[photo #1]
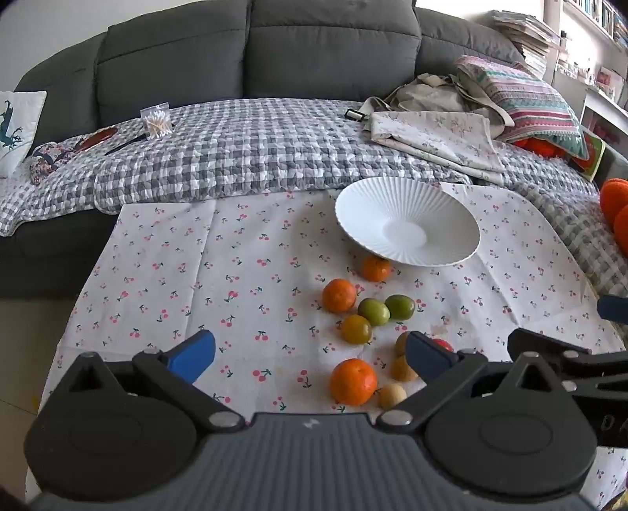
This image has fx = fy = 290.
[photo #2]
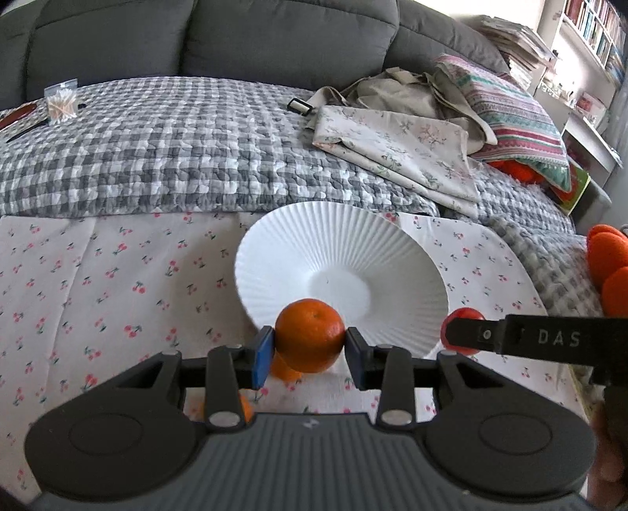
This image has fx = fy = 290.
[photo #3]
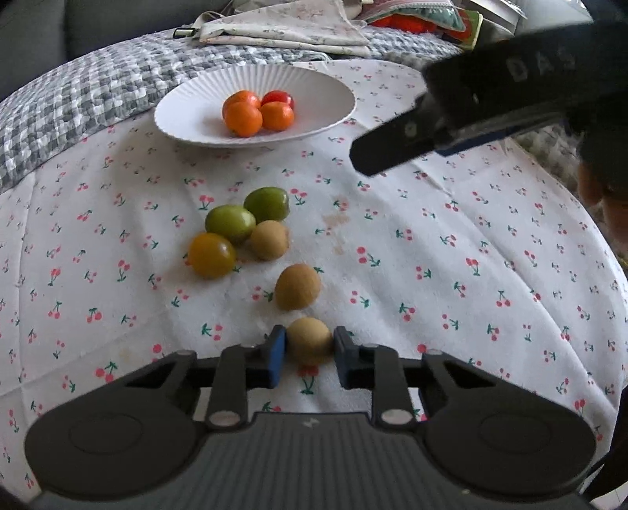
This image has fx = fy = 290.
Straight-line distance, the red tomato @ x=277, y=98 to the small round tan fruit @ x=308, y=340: 25.9 cm.
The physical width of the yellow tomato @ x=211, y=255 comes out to 2.9 cm.
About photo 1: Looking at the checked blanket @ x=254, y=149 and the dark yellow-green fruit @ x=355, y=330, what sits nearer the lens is the dark yellow-green fruit.
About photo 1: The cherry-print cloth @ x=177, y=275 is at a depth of 35.9 cm.
